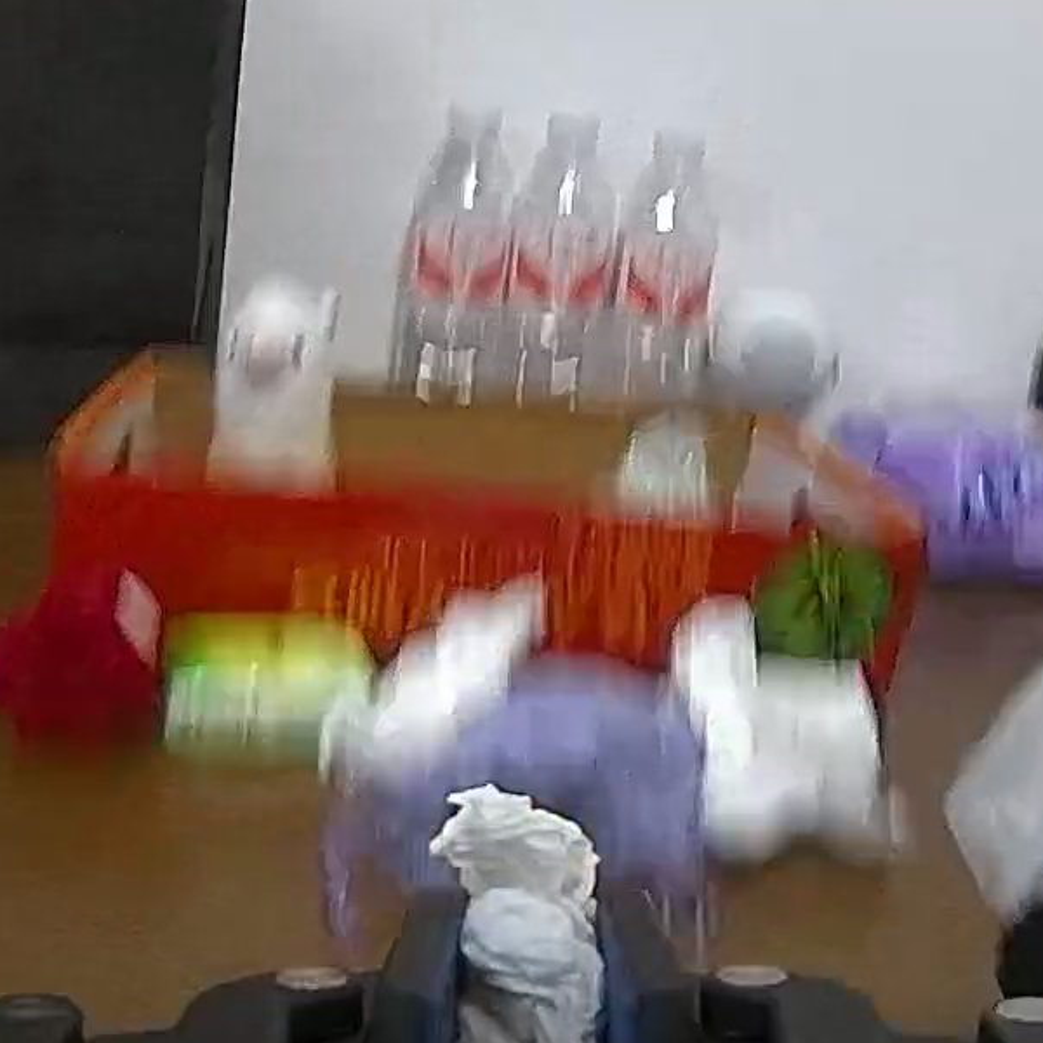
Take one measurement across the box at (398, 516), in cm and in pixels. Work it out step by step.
Real size ≈ 31.5 cm
Edges: (54, 480), (922, 571)
Size in pixels = √((922 − 54)² + (571 − 480)²) = 873 px
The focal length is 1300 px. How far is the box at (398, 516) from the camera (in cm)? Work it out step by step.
Distance = focal length × real size / size in pixels = 1300 × 31.5 / 873 = 46.9 cm
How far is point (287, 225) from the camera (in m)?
0.774
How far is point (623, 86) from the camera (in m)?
0.768
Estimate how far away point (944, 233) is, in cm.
82.2
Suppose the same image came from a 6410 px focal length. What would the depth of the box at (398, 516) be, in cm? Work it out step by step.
Distance = focal length × real size / size in pixels = 6410 × 31.5 / 873 = 231.3 cm
